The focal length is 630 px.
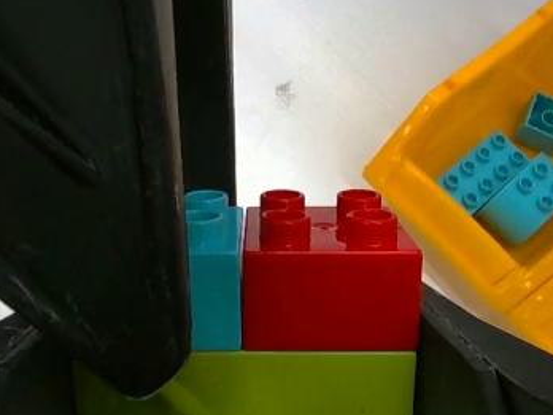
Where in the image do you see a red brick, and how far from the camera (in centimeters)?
(329, 277), 11.1 centimeters

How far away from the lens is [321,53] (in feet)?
1.522

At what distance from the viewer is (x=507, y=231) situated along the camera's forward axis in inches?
15.48

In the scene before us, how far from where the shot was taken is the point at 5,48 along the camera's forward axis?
74 millimetres

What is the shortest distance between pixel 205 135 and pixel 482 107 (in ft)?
1.123

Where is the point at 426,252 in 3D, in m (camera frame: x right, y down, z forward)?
(0.097, 0.029, 0.411)

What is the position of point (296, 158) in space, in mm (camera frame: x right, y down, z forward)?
(13, -34, 427)

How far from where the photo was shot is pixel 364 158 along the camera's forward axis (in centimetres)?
43.3

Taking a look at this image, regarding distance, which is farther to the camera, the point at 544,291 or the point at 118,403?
the point at 544,291

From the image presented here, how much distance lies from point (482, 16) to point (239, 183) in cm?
24.2

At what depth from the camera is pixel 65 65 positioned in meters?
0.075

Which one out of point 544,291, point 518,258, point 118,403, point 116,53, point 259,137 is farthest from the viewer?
point 259,137

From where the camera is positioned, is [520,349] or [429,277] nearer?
[520,349]

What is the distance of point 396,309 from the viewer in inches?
4.45

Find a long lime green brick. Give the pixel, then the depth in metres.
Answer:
[264,396], 0.116 metres

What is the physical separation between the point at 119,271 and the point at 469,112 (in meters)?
0.386

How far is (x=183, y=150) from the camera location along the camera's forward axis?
15.2cm

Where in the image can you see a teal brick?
(215, 269)

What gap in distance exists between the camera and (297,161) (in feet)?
1.398
